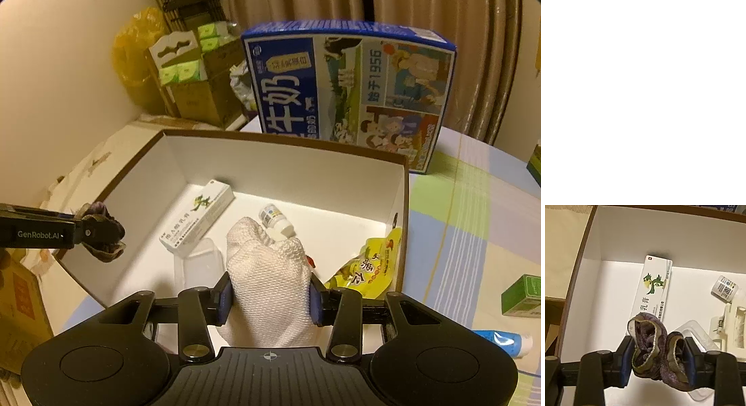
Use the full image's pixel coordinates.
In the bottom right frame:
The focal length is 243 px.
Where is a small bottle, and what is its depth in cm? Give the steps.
Position in the image: (726, 288)
Edge pixels: (714, 284), (734, 295)
Size in the image = √((734 - 714)² + (295 - 284)²) = 23 px
True size ≈ 3.2 cm
Depth = focal length · true size / size in the image = 243 · 3.2 / 23 = 33.8 cm
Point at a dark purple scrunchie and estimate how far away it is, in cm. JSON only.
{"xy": [656, 356], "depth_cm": 13.5}
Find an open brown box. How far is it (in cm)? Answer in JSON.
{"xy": [708, 212], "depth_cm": 28.5}
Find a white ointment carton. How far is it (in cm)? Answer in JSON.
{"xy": [653, 288], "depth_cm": 31.1}
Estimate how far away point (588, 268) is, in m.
0.260
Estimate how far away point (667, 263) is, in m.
0.337
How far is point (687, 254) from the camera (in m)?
0.347
